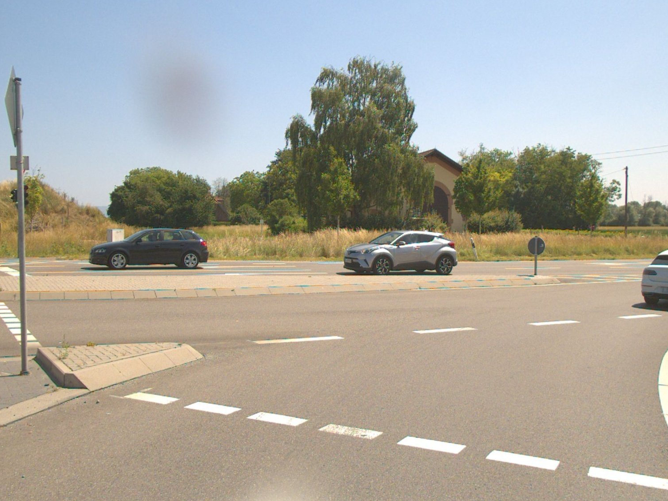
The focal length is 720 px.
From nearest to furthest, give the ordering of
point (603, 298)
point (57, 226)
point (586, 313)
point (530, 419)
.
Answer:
point (530, 419), point (586, 313), point (603, 298), point (57, 226)

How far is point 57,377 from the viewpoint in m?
7.31

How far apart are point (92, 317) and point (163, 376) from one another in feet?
18.9

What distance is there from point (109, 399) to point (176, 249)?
19.6 metres

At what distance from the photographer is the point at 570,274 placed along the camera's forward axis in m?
27.6

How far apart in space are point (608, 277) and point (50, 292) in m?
19.5

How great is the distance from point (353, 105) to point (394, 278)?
44.5 meters

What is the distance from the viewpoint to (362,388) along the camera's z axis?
7.47 metres

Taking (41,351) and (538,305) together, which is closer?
(41,351)

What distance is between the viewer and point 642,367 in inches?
376

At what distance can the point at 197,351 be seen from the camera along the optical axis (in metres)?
9.00

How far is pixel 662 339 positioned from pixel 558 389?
216 inches

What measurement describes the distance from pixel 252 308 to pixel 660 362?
7.81m

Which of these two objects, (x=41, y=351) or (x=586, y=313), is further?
(x=586, y=313)

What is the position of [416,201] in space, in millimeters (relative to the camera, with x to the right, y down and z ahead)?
(7488, -4221, 65185)

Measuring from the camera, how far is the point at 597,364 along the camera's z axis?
959 centimetres

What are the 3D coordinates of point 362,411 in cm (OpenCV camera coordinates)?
(25, 140, 655)

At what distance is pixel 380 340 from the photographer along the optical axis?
11036 mm

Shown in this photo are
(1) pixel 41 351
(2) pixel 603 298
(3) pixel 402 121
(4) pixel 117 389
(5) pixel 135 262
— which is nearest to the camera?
(4) pixel 117 389

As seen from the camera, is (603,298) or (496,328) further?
(603,298)

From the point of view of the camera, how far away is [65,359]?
304 inches

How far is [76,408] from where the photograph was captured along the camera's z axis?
621cm

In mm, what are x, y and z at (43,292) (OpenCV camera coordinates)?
(-6395, 873, 15629)
